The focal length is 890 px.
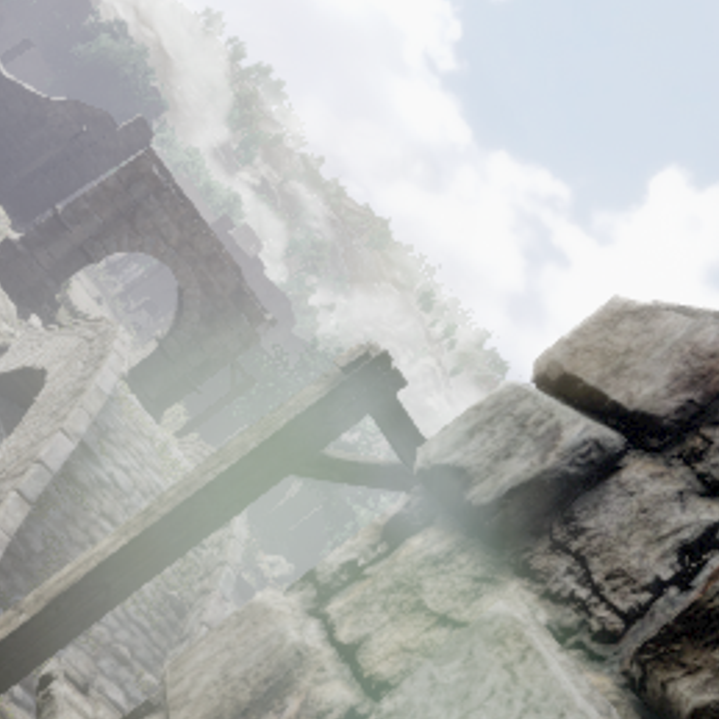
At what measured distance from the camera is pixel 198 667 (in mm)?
3288

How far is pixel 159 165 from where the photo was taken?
30.6m

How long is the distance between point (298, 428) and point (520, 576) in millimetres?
2708

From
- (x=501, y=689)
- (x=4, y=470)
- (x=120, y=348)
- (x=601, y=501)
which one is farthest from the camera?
(x=120, y=348)

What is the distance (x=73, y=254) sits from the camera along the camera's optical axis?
99.8 ft

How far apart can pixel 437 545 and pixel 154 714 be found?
1216 millimetres

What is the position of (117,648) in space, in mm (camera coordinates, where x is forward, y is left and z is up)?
(13040, 3477, -4192)

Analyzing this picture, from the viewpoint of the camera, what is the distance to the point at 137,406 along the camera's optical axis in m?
18.0

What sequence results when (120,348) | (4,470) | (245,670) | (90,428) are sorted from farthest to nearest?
(120,348) > (90,428) > (4,470) > (245,670)

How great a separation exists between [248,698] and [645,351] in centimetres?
188

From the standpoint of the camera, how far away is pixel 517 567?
2799mm

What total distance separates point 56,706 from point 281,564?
40610 millimetres

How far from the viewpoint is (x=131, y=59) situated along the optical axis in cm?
6882

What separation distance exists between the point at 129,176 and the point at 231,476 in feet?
88.5

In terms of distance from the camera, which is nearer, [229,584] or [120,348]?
[229,584]

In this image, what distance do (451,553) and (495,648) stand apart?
0.59 metres

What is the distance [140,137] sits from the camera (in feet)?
132

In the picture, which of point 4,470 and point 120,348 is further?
point 120,348

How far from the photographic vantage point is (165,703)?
3291mm

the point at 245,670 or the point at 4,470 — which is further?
the point at 4,470

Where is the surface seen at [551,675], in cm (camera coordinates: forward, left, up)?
(229, -50, -83)

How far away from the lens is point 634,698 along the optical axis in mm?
2172

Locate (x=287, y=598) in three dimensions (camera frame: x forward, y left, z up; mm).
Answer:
(3395, 269, -911)
